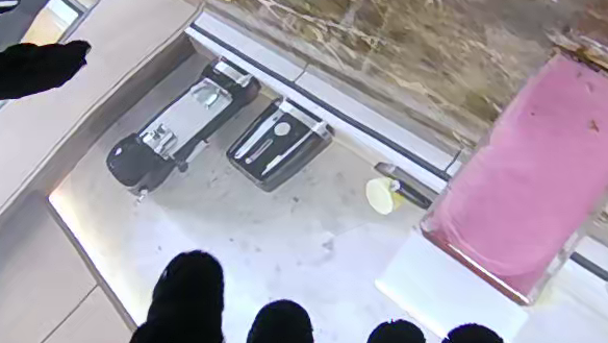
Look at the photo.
From pixel 318,253, how far is pixel 414,173? Give it in millimeters. -> 130 millimetres.
From pixel 478,60, how far is pixel 44,62? Give it in millimeters. -> 281 millimetres.
From pixel 396,216, how far is pixel 453,243? Give it in millimeters. -> 341 millimetres.
When you look at this picture and think about how far things are from the camera, which would you say is nearer, pixel 453,243 or pixel 478,60? -> Pixel 453,243.
Let me know the depth of pixel 44,62. Give it in millimeters. -> 375 millimetres.
I'd like the distance from the camera to pixel 347,72. Give it in millimeters. -> 548 millimetres.
Does pixel 396,216 fall at a range of less than 200 millimetres from the camera? Return a boolean. -> False
What's the distance from my viewpoint to pixel 318,253? Give it in millimeters. -> 590 millimetres.
